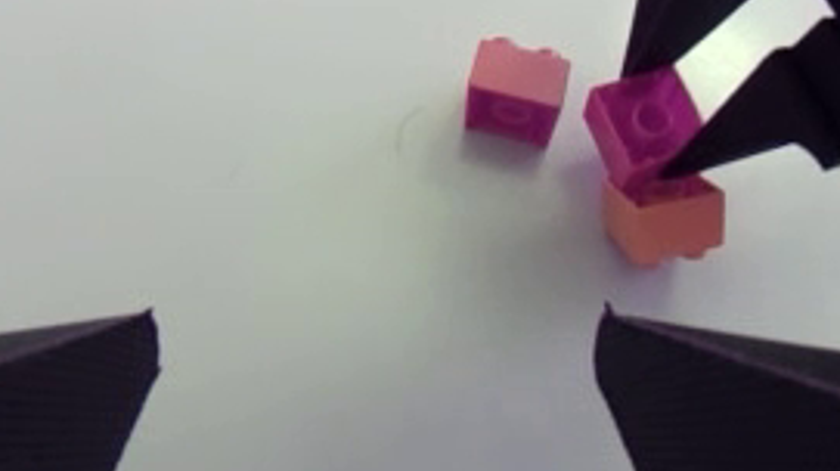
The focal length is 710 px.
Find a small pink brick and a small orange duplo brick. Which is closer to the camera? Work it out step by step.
Small pink brick: pixel (516, 88), depth: about 22.4 cm
Small orange duplo brick: pixel (667, 221), depth: about 20.0 cm
Depths: 20.0 < 22.4
Closer: small orange duplo brick
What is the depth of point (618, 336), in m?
0.103
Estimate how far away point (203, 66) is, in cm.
27.3
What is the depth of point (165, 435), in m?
0.217
